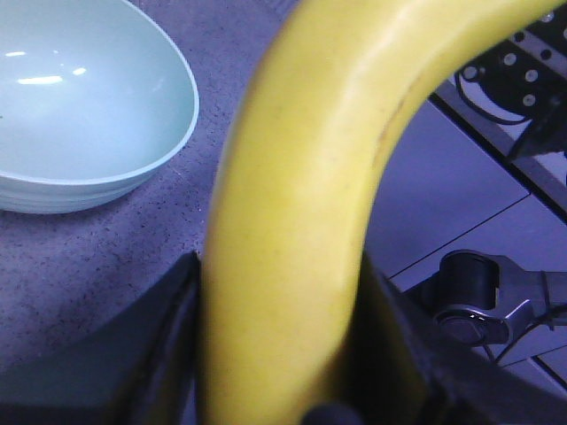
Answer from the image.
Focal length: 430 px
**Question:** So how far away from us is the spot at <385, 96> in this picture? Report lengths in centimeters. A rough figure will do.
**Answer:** About 9cm.

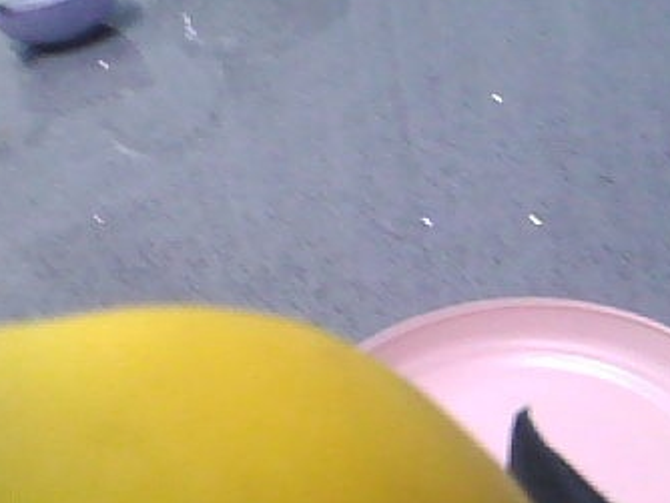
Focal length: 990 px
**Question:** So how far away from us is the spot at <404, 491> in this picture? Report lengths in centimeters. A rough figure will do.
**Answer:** About 7cm.

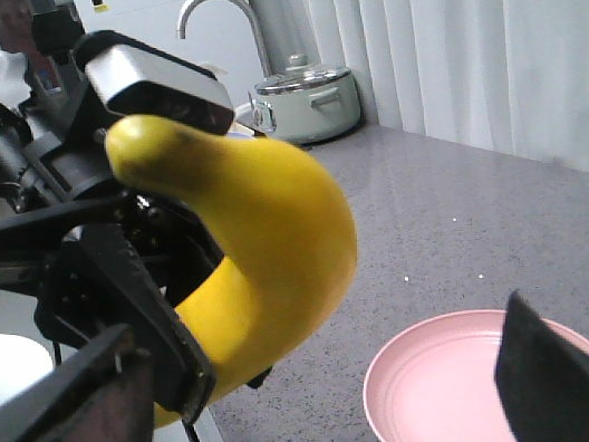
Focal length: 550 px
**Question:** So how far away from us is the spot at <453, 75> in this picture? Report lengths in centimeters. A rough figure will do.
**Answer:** About 101cm.

